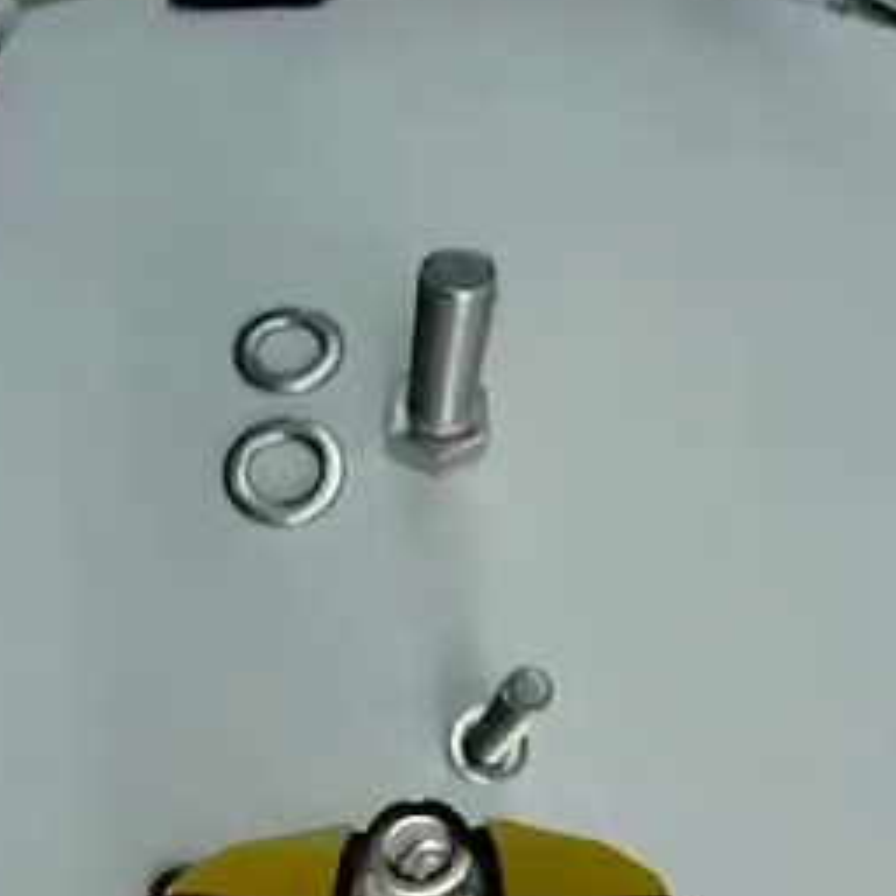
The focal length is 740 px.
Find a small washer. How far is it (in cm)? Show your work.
Location: (288, 320)
Edge pixels: (236, 351), (341, 351)
Apparent size = 341 - 236 = 105 px
Actual size ≈ 3.5 cm
Distance = focal length * actual size / apparent size = 740 * 3.5 / 105 = 24.7 cm
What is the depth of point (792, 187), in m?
0.30
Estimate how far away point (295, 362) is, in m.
0.24
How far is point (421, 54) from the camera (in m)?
0.35
